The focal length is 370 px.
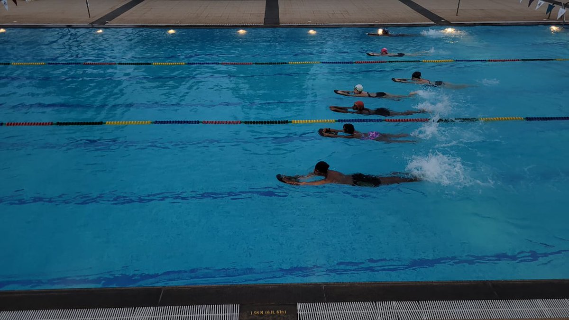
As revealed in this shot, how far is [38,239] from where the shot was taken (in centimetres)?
488

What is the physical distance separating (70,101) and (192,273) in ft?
20.3

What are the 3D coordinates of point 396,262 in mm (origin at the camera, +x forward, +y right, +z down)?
(4547, 1366, 1253)

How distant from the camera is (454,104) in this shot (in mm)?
8289

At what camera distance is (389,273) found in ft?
14.4

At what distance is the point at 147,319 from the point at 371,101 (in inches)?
259

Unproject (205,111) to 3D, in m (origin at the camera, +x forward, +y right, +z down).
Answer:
(8.20, -1.73, -1.06)

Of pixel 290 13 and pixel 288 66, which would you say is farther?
pixel 290 13

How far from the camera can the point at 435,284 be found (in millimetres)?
3928

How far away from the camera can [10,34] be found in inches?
507

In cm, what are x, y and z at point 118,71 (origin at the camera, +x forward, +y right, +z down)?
(1020, -454, -241)

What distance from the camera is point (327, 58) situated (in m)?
11.2

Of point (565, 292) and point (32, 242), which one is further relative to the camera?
point (32, 242)

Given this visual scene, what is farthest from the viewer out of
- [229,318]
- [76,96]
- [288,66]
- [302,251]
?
[288,66]

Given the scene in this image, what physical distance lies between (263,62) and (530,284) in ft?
28.7

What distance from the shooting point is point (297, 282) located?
4.22 metres

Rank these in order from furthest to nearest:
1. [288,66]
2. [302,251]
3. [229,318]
[288,66] → [302,251] → [229,318]

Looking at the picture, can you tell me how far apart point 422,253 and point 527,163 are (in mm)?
3253

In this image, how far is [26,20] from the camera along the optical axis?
14.2 metres

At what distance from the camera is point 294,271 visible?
443 centimetres

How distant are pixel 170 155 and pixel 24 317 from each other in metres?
3.62

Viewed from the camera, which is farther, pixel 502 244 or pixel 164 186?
pixel 164 186

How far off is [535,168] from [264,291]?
527 cm
